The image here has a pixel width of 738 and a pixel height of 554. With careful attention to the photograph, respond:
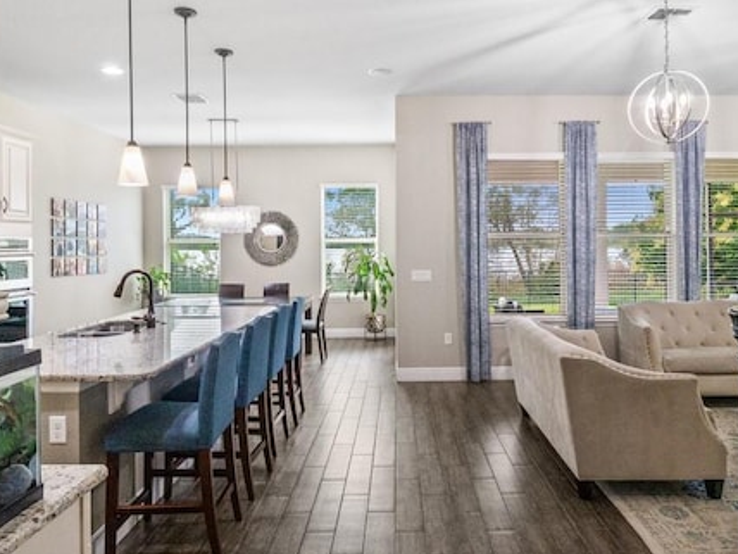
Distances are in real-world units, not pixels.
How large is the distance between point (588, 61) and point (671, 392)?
9.90 feet

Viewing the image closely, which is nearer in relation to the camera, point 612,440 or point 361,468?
point 612,440

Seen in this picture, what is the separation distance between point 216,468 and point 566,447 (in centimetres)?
207

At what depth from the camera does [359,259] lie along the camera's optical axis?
908cm

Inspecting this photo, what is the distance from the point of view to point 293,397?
16.6 feet

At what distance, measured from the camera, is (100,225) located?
7.97 m

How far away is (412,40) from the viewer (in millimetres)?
4344

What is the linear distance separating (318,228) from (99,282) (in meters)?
3.13

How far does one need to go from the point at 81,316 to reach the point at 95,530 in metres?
5.36

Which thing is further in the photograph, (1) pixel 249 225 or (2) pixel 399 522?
(1) pixel 249 225

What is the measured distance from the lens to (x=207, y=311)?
529 cm

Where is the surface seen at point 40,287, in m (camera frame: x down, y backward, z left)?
(0.09, -6.67, 3.58)

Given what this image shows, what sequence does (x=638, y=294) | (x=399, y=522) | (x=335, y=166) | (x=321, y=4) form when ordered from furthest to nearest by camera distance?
(x=335, y=166)
(x=638, y=294)
(x=321, y=4)
(x=399, y=522)

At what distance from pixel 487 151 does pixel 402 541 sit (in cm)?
417

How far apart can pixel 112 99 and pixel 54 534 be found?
5.89 m

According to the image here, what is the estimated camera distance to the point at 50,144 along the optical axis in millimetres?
6798

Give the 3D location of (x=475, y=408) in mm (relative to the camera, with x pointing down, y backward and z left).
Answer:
(1114, -5095, -918)

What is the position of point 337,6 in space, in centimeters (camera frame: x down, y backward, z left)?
(-176, -372, 21)

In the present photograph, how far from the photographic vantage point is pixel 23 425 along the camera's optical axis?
4.26 ft

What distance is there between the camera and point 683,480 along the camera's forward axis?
324 centimetres

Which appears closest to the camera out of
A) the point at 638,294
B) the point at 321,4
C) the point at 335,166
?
the point at 321,4

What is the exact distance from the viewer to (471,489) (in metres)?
3.41

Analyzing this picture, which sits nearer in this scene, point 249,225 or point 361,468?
point 361,468
